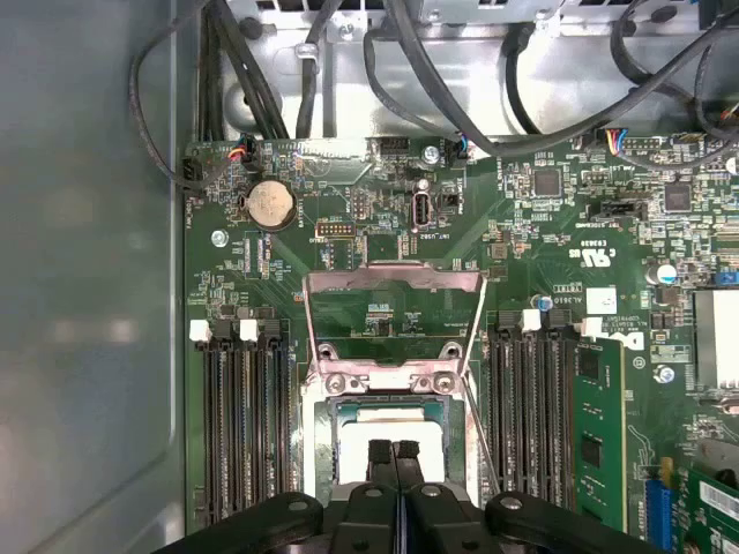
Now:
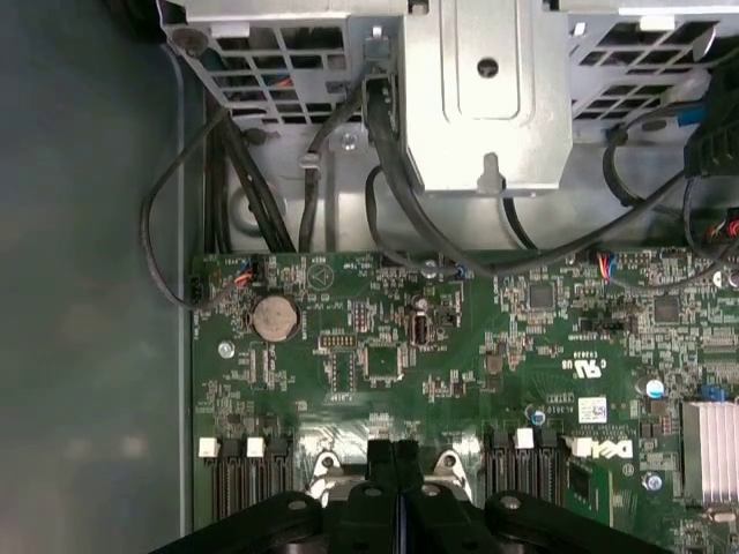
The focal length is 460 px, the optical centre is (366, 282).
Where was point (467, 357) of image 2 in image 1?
[470, 245]
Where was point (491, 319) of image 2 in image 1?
[495, 206]
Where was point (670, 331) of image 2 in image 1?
[681, 219]
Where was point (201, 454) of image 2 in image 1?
[192, 339]
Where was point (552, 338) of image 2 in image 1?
[559, 226]
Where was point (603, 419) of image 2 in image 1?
[612, 310]
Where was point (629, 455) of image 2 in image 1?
[640, 347]
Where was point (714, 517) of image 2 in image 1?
[728, 410]
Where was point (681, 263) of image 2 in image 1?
[693, 149]
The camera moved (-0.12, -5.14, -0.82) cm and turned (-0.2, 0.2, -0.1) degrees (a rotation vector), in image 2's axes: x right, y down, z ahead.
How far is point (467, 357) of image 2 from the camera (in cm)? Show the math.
Match in image 1: (470, 245)
Lens distortion: small
With the camera's turn undone = (470, 245) rotated by (0.2, -0.2, 0.1) degrees = (468, 244)
Parallax in y = 244 - 357 = -113 px
Pixels from centre = 244 - 282 = -38 px
Depth = (focal length * move down - pixels from centre * move ahead) / parallax = (460 * (-5.14) - (-38) * (-0.82)) / (-113) = (-2364.4 - 31.16) / (-113) = -2395.56 / (-113) = 21.2 cm
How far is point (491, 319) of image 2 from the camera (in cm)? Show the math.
Match in image 1: (495, 206)
Lens distortion: small
With the camera's turn undone = (495, 206) rotated by (0.2, -0.2, 0.1) degrees = (493, 205)
Parallax in y = 205 - 319 = -114 px
Pixels from centre = 205 - 282 = -77 px
Depth = (focal length * move down - pixels from centre * move ahead) / parallax = (460 * (-5.14) - (-77) * (-0.82)) / (-114) = (-2364.4 - 63.14) / (-114) = -2427.54 / (-114) = 21.3 cm
